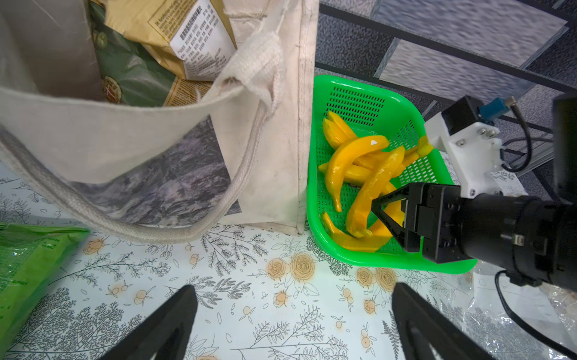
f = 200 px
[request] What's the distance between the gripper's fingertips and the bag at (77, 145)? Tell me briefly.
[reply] Measured from the fingertips, the bag at (77, 145) is 0.11m away.
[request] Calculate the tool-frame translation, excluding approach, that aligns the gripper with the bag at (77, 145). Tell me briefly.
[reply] You'd move 0.09m to the left and 0.06m up.
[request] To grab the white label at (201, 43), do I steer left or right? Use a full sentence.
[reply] Relative to my fingers, the white label at (201, 43) is on my left.
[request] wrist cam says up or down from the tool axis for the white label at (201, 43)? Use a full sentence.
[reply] In the wrist camera image, pointing straight at the white label at (201, 43) requires the gripper to move up.
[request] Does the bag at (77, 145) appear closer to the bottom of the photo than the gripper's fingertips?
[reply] No.
